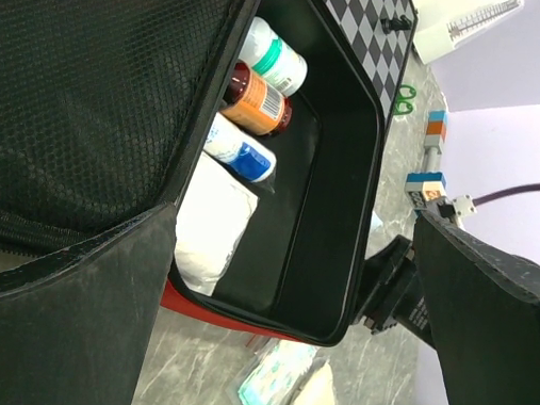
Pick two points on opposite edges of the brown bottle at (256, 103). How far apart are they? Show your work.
Physical span ≈ 3.9 cm
Endpoints: (241, 125), (268, 86)
Apparent span = √((268 - 241)² + (125 - 86)²) = 47 px
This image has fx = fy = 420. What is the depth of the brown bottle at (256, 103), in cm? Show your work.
Depth = focal length × physical span / apparent span = 420 × 3.9 / 47 = 34.9 cm
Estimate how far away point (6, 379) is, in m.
0.068
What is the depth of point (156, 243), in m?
0.130
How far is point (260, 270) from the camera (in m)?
0.392
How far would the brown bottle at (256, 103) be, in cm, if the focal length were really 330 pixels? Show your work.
Depth = focal length × physical span / apparent span = 330 × 3.9 / 47 = 27.4 cm
